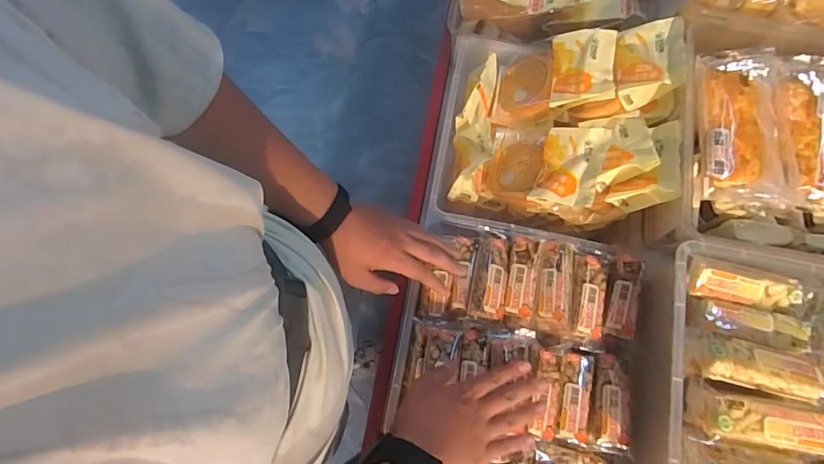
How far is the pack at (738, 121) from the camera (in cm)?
53.2
